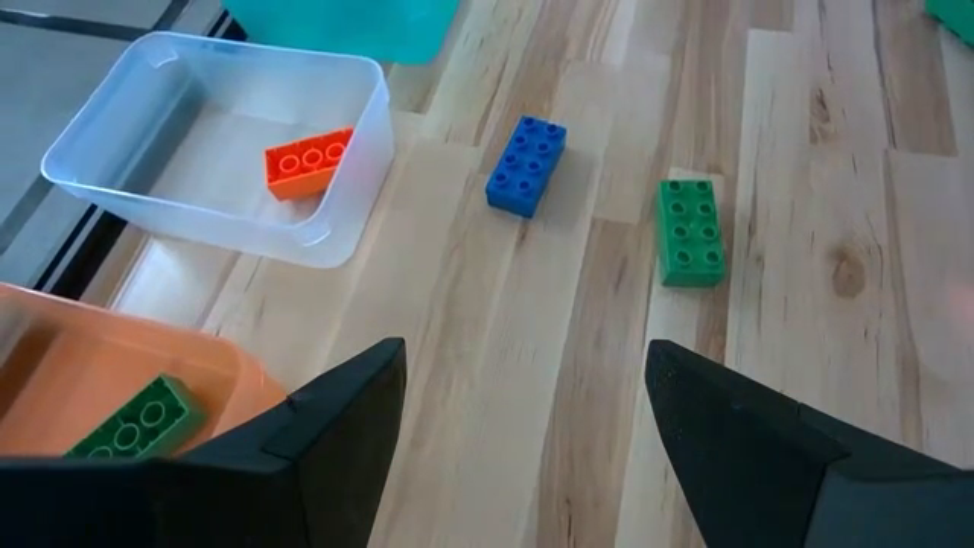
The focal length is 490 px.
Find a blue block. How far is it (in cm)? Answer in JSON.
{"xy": [536, 145], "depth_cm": 31.6}
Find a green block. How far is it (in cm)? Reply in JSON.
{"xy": [688, 227], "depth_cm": 28.5}
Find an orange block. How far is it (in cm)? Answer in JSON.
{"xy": [302, 160], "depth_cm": 33.3}
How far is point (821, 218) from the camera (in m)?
0.300
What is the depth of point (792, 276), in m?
0.286
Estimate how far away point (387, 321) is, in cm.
29.6
